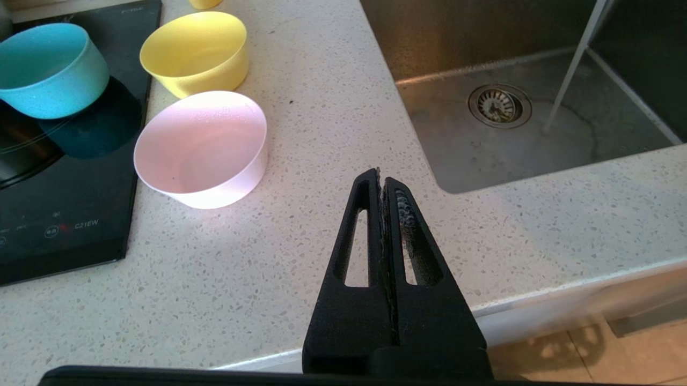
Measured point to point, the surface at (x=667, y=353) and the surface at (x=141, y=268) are 105.2 cm apart.
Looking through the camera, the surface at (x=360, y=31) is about 47.0 cm away.
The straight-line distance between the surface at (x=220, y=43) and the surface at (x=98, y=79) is 14.6 cm.
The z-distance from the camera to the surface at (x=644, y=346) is 79.3 cm.
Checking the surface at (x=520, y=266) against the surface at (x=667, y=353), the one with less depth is the surface at (x=520, y=266).
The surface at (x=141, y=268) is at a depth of 30.5 cm.
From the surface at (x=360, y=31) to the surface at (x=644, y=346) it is 92.3 cm.
